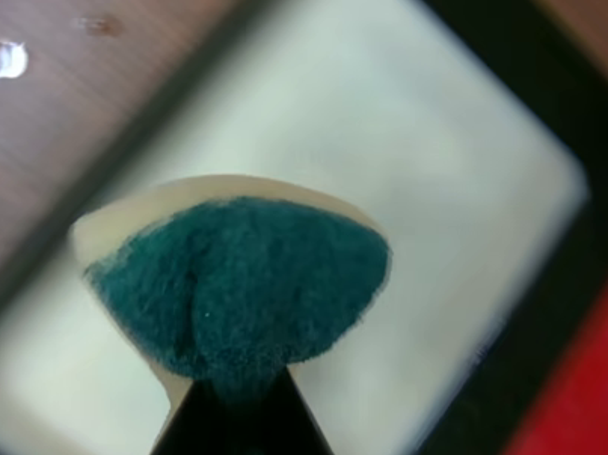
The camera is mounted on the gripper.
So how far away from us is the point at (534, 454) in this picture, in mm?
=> 246 millimeters
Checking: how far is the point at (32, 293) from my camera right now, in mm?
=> 175 millimeters
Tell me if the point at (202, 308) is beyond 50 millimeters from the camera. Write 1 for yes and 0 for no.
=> 1
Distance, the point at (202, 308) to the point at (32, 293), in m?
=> 0.131 meters
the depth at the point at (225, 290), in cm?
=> 7.8 centimeters
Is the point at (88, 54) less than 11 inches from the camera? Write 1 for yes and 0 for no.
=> 1
